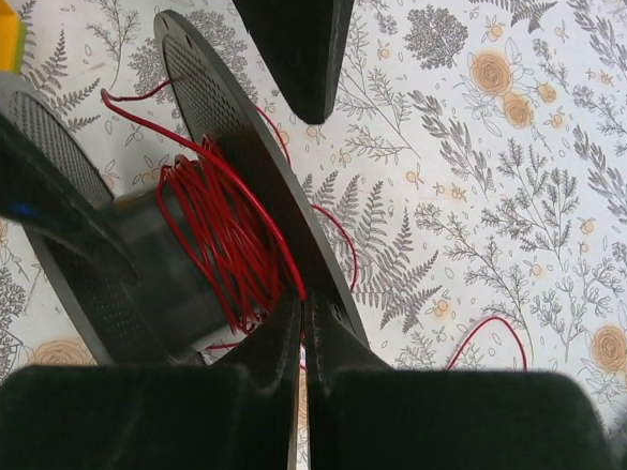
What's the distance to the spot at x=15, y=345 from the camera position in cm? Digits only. 26.7
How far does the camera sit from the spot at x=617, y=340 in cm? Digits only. 36.6
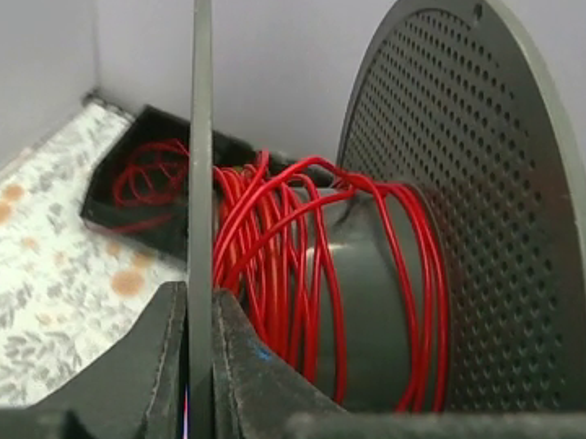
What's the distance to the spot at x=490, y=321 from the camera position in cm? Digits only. 14.1
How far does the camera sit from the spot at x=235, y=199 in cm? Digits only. 16.2
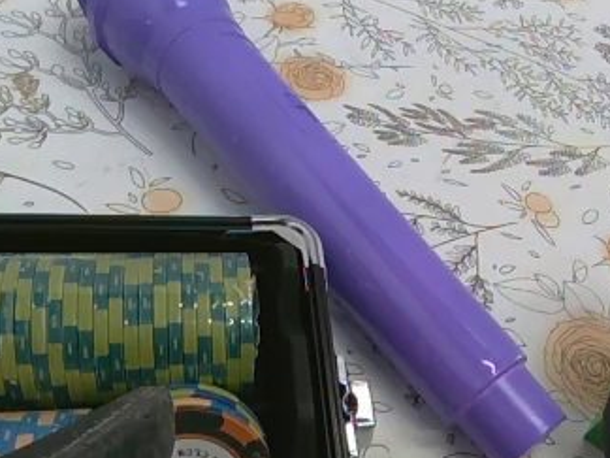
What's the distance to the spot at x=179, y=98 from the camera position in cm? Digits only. 25.8
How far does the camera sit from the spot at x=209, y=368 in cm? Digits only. 17.7
